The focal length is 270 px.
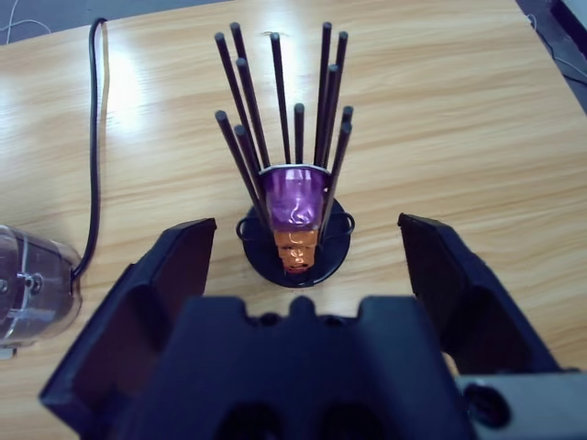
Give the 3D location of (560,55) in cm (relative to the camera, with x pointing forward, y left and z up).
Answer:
(135.1, -135.7, 92.7)

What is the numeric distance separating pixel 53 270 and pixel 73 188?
10.5 centimetres

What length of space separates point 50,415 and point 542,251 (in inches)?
19.77

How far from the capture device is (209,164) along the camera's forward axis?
306 millimetres

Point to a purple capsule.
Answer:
(294,198)

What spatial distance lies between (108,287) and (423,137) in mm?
375

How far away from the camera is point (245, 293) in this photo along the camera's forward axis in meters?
0.267

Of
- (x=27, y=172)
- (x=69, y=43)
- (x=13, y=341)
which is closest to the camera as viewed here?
(x=13, y=341)

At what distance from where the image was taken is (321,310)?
263mm

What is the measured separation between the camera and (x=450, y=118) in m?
0.328

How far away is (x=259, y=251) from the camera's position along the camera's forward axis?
0.271 metres

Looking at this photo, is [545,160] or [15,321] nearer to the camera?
[15,321]

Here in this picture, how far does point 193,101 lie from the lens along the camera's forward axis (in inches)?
12.96

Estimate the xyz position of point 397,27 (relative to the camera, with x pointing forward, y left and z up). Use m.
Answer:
(0.368, -0.132, 0.280)

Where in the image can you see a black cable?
[94,137]

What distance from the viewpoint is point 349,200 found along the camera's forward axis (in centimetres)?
29.7

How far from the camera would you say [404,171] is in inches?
12.09

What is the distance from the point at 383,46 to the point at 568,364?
41.5 centimetres

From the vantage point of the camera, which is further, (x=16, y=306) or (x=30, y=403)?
(x=30, y=403)

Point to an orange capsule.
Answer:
(294, 248)

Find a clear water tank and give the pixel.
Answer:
(32, 284)
